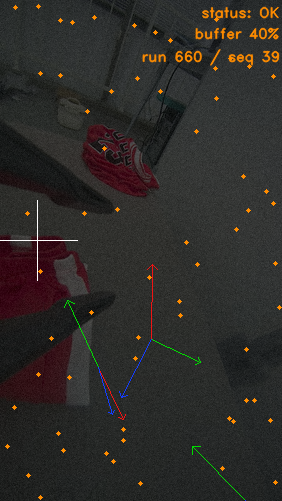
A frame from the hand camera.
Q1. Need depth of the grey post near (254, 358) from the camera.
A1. It's 0.486 m away.

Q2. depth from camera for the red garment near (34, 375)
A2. Roughly 0.155 m.

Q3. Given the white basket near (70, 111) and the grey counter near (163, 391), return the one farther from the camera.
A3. I think the white basket.

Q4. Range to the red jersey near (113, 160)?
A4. 0.458 m, roughly.

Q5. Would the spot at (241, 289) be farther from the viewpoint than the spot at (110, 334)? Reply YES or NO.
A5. YES

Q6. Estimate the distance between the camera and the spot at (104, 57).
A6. It's about 1.628 m away.

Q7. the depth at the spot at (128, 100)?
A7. The depth is 1.823 m.

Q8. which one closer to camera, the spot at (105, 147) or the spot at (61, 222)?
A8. The spot at (61, 222) sits closer.

